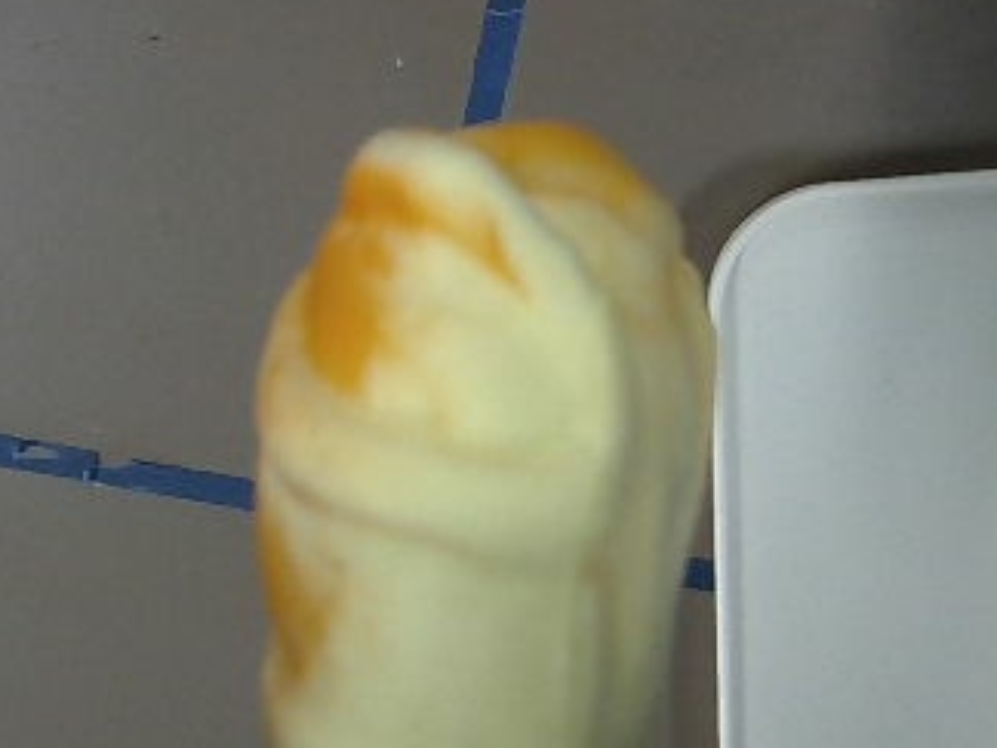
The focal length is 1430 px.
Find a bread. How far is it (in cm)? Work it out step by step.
Pixel: (484, 404)
Endpoints: (260, 521), (690, 521)
Apparent span = 690 - 260 = 430 px
Real span ≈ 4.9 cm
Depth = focal length × real span / apparent span = 1430 × 4.9 / 430 = 16.3 cm
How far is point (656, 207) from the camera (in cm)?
16.6
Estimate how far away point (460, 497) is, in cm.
14.9
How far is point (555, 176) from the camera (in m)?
0.161
